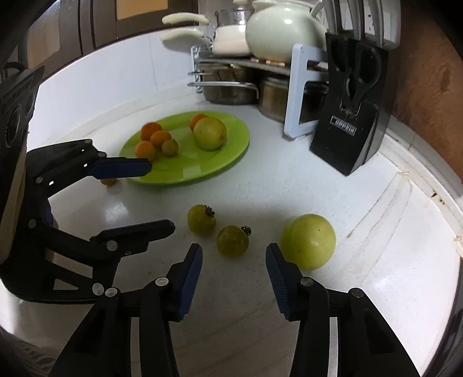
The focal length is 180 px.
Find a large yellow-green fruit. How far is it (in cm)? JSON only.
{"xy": [209, 133], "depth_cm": 23.5}
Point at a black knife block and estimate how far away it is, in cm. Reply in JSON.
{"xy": [352, 115], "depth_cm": 18.3}
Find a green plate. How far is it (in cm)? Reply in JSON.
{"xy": [232, 151], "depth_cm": 24.1}
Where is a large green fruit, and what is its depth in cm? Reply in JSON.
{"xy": [308, 241], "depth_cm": 12.5}
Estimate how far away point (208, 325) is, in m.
0.118
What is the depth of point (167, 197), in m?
0.210
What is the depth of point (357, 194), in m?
0.208
